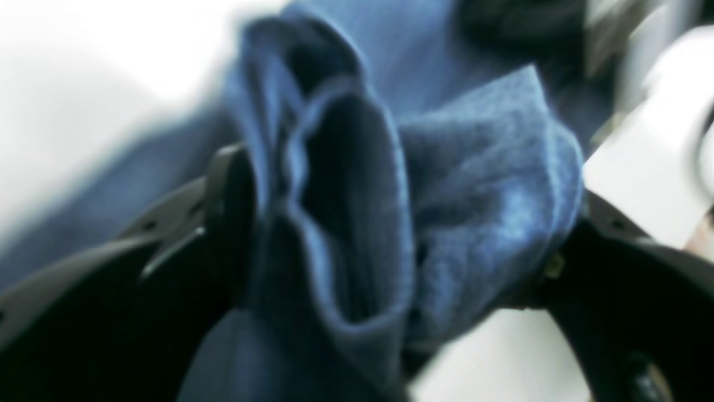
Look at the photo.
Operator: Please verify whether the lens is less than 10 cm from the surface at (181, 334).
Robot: Yes
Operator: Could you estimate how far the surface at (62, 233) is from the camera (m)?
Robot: 0.199 m
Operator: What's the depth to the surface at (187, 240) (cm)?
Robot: 7.7 cm
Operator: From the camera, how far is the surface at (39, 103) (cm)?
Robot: 20.9 cm
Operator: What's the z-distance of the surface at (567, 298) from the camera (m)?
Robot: 0.082 m
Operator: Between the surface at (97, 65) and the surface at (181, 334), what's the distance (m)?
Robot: 0.191 m
